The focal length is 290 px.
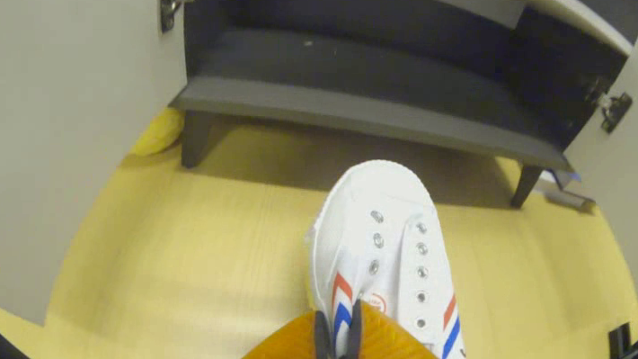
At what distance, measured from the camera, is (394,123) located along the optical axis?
0.735 ft

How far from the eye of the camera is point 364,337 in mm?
96

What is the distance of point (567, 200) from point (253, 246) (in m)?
0.51

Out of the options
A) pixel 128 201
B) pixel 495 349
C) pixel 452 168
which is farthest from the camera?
pixel 452 168

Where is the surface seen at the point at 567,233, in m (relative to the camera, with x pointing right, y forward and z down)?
(0.391, 0.321, 0.104)

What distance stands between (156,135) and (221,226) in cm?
13.9

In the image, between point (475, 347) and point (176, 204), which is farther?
point (176, 204)

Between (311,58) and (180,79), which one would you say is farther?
(311,58)

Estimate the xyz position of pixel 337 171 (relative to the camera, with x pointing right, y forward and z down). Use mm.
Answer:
(23, 351, -11)

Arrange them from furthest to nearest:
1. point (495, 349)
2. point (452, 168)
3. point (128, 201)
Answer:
point (452, 168), point (128, 201), point (495, 349)

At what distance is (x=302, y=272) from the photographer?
255mm

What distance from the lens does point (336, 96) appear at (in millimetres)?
241

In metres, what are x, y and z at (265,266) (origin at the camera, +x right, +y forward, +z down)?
(-0.050, 0.253, 0.092)

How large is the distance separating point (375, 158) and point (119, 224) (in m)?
0.33

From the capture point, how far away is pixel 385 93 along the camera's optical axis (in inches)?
10.36

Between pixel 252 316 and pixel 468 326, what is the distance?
0.676ft

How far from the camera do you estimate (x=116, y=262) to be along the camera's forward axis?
0.22 meters

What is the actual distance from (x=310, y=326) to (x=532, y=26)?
0.54 meters

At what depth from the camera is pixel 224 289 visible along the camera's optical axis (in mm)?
231

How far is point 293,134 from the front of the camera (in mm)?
390

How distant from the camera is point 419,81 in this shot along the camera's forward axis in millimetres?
303

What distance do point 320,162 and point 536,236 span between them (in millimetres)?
329
